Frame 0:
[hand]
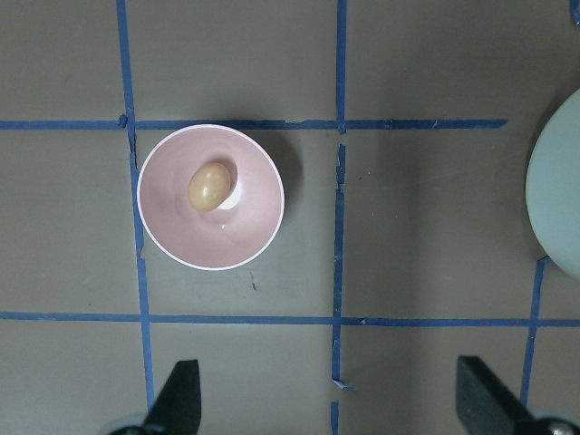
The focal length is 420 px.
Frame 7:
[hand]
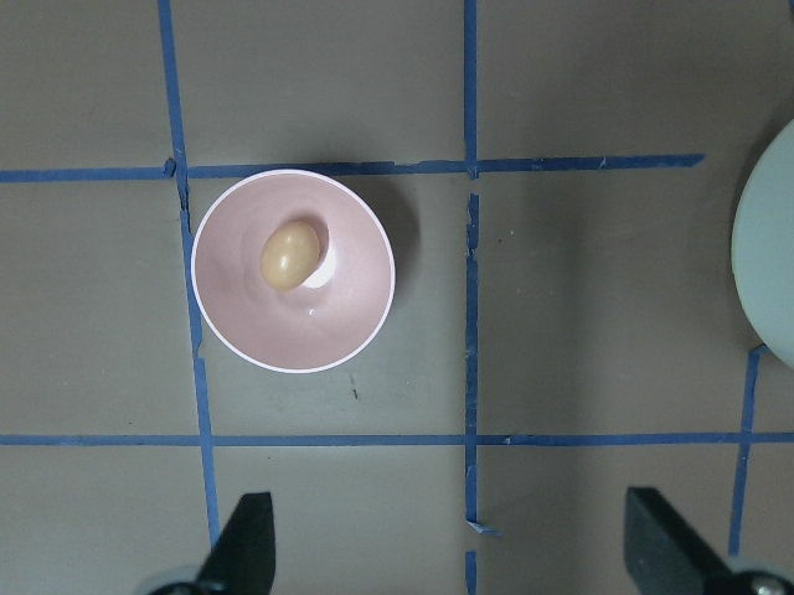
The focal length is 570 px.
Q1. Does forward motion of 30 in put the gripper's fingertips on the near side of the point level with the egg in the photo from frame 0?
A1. No.

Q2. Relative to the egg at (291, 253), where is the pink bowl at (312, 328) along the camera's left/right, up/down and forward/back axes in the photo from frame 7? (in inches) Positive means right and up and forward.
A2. (+0.5, -2.3, +0.9)

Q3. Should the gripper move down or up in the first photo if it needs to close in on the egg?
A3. up

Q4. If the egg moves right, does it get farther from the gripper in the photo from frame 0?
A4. No.

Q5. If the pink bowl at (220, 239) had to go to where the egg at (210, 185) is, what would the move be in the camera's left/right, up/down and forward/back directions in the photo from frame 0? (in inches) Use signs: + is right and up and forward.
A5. (-0.3, +2.4, -0.9)

